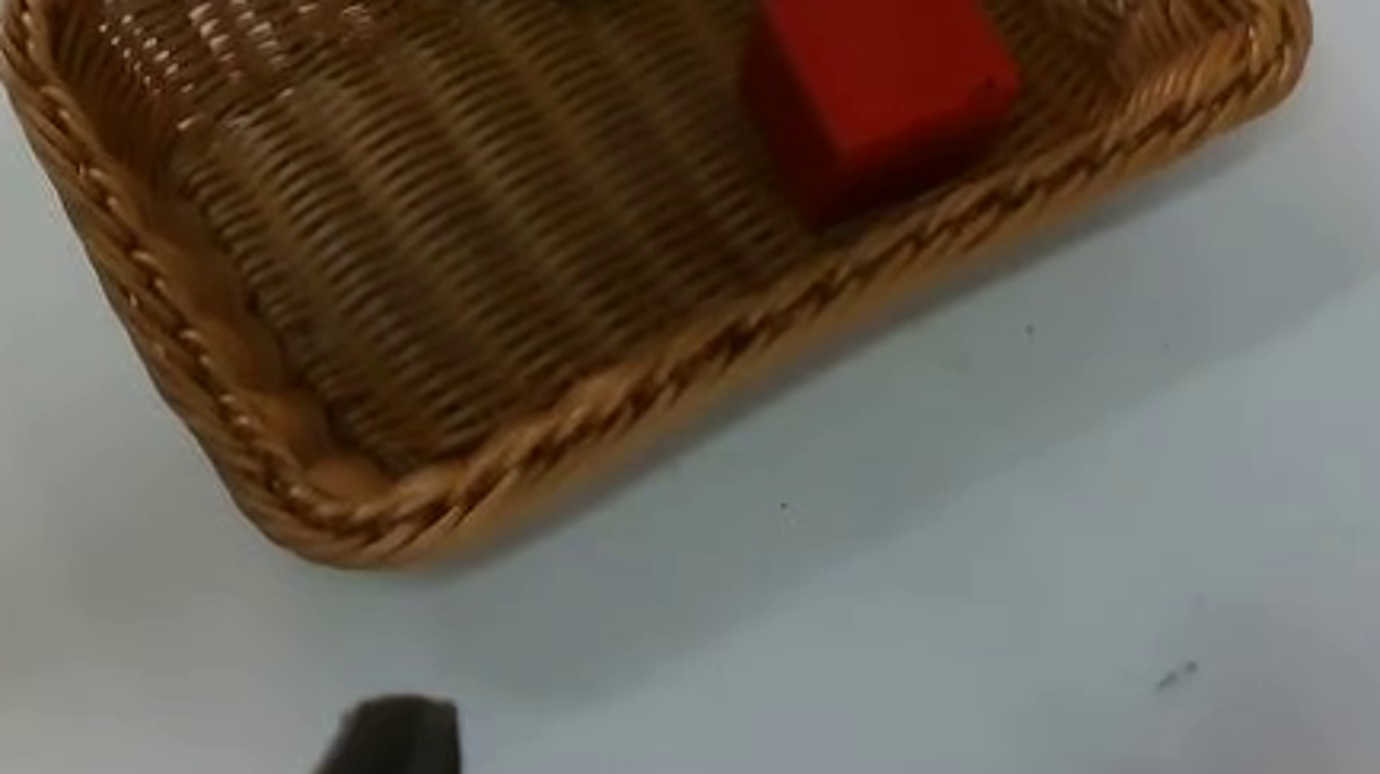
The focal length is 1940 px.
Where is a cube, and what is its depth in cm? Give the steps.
Position in the image: (878, 74)
Opposite edges: (760, 134), (988, 20)
Apparent span = √((988 − 760)² + (134 − 20)²) = 255 px
Actual span ≈ 6.7 cm
Depth = focal length × actual span ÷ apparent span = 1940 × 6.7 ÷ 255 = 51.0 cm
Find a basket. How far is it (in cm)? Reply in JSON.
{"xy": [323, 476], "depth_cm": 44.6}
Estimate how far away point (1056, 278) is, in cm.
52.5
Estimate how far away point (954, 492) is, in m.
0.494
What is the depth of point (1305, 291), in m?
0.523
